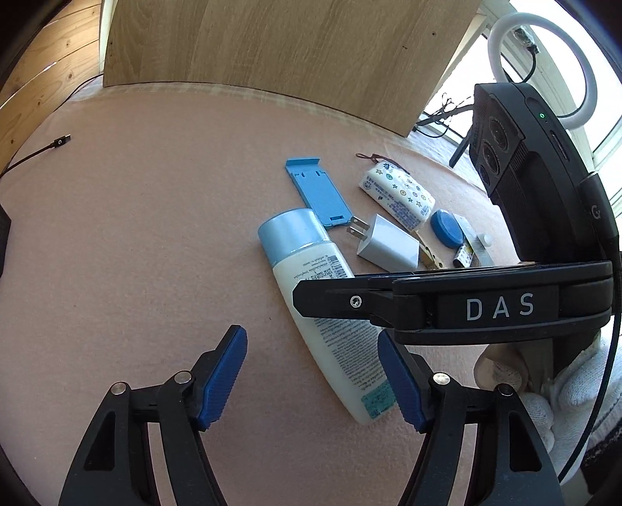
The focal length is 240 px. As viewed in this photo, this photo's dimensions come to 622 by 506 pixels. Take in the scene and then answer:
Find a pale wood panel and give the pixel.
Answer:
(271, 50)

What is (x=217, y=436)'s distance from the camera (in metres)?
0.100

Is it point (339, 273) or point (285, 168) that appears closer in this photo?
point (339, 273)

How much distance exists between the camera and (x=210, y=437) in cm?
9.8

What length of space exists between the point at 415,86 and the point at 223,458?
49.3 cm

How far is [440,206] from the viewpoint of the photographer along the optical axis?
0.286 m

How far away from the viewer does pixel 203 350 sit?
121 millimetres

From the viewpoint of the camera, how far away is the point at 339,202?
20.6 centimetres

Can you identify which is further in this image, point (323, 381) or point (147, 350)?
point (323, 381)

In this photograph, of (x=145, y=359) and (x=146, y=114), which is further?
(x=146, y=114)

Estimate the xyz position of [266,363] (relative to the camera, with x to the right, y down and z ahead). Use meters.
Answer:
(-0.027, 0.057, 0.130)

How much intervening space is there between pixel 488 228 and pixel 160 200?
45.5cm

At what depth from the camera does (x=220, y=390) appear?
78mm

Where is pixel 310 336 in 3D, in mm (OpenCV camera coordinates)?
(-2, 40, 132)

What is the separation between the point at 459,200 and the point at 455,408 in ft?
1.183

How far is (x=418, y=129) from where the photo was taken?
42.6cm

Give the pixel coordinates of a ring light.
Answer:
[544,70]

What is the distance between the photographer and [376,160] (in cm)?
26.6

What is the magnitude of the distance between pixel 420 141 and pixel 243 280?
1.413 feet
